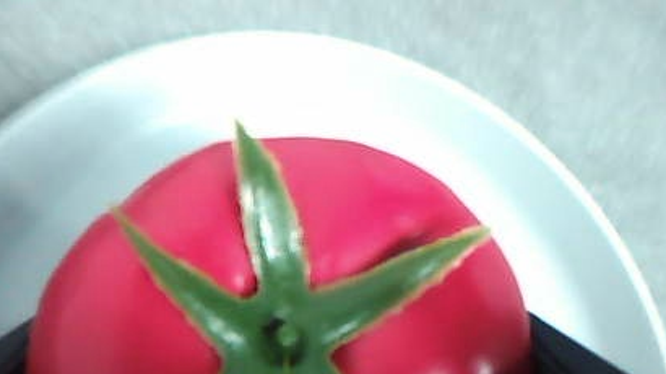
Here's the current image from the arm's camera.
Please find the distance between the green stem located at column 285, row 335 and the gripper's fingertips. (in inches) 0.9
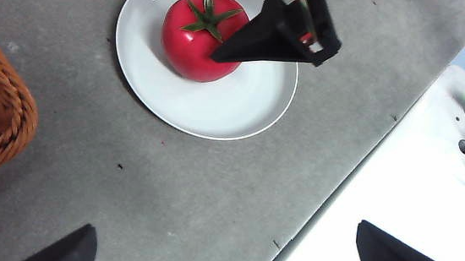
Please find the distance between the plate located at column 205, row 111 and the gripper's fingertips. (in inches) 10.2
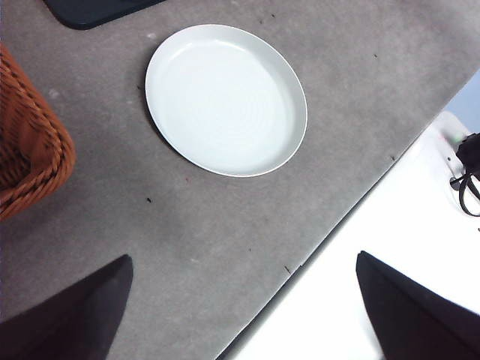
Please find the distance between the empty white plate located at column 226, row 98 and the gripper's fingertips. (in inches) 11.7
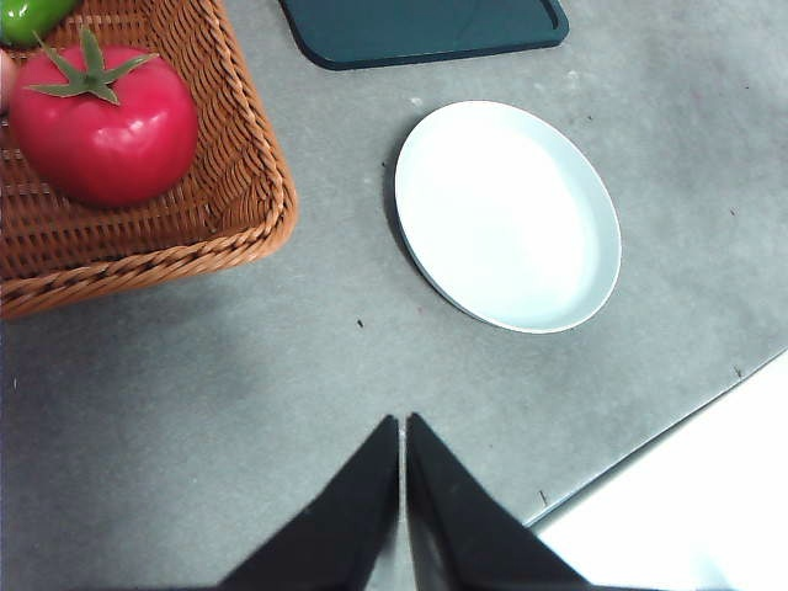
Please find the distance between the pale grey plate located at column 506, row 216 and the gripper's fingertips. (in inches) 12.8
